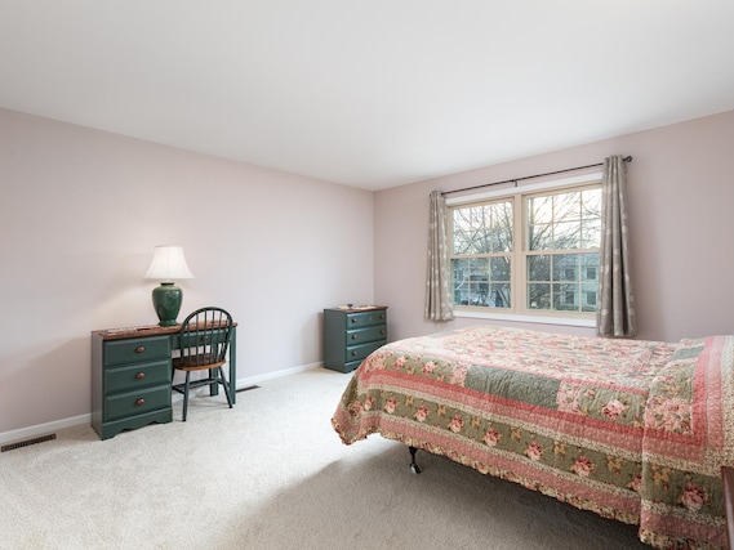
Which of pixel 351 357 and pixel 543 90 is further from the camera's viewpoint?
pixel 351 357

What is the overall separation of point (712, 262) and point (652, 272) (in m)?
0.39

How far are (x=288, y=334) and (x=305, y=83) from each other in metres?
2.82

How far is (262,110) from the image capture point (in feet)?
9.19

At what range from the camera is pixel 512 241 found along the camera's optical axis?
13.3 feet

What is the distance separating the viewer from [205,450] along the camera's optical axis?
255 cm

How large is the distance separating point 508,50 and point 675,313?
2.53 metres

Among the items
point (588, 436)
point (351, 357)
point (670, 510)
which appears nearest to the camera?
point (670, 510)

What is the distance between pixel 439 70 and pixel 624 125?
1856 mm

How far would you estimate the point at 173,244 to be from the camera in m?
3.57

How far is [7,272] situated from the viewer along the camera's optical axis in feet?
9.20

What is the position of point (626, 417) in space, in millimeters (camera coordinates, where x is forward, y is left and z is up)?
(1356, -966, -532)

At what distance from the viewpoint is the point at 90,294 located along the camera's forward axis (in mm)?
3136

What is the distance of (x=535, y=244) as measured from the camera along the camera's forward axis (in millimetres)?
3911

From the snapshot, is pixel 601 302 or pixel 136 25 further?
pixel 601 302

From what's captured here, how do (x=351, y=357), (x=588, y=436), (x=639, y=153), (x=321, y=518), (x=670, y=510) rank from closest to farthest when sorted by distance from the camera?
1. (x=670, y=510)
2. (x=588, y=436)
3. (x=321, y=518)
4. (x=639, y=153)
5. (x=351, y=357)

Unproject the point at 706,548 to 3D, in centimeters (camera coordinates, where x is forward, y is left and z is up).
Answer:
(112, -105, -85)

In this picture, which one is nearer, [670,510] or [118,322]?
[670,510]

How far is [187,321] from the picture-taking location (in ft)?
10.2

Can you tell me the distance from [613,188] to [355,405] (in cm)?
285

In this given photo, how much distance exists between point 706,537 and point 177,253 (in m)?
3.56

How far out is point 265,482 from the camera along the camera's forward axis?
2139 millimetres

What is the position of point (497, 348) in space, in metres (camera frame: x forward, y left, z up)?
(2.33, -0.82, -0.46)
